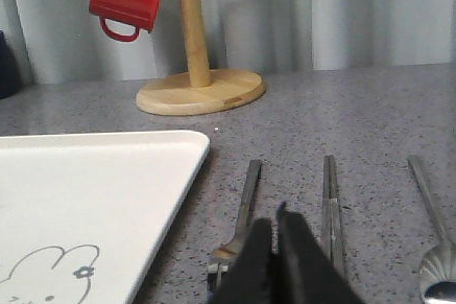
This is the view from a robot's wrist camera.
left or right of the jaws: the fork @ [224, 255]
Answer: Left, I think.
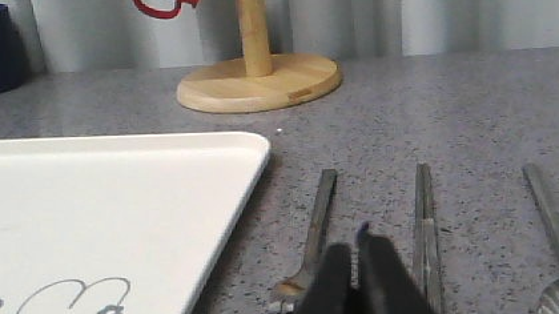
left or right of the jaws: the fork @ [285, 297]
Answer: Left, I think.
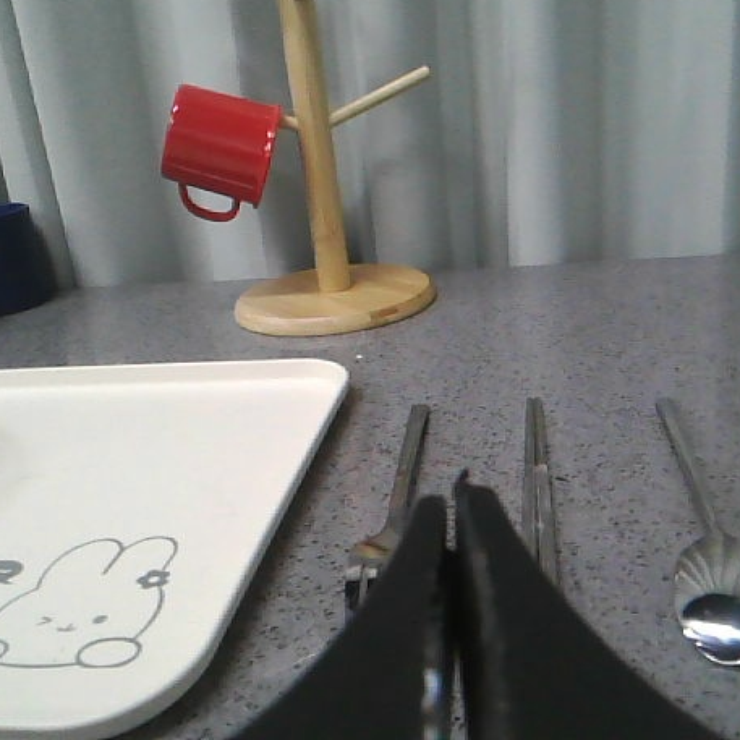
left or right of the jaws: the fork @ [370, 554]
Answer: Left, I think.
